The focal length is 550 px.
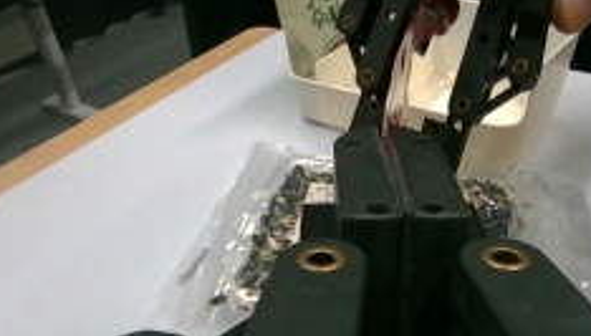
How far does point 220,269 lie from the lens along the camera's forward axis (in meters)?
0.37

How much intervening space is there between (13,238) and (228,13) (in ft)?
4.19

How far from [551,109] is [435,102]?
0.362ft

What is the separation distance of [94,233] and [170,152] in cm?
11.4

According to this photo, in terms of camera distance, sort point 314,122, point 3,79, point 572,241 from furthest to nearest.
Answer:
point 3,79 > point 314,122 > point 572,241

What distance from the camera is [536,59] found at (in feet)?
0.58

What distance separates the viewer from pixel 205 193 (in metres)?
0.46

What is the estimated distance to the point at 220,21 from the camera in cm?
164.0

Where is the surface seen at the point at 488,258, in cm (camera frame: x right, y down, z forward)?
(2.7, 1.3, 7.4)

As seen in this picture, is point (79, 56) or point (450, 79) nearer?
point (450, 79)

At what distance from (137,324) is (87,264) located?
0.08 m

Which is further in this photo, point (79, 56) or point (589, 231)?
point (79, 56)

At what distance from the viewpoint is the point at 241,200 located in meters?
0.43

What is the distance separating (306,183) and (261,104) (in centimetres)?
17.1

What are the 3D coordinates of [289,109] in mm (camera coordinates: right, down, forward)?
(-5, -58, 563)

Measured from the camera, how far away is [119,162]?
0.51 metres

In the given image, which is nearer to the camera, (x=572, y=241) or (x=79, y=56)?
(x=572, y=241)

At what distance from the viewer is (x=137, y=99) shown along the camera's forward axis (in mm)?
635

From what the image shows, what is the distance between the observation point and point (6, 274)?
0.41m

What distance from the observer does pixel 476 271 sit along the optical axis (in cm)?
7.1

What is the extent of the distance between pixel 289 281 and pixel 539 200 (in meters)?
0.36

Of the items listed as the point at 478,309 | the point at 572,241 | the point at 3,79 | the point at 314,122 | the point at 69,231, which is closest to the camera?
the point at 478,309

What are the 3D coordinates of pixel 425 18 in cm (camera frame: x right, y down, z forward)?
(5.1, -5.8, 21.3)
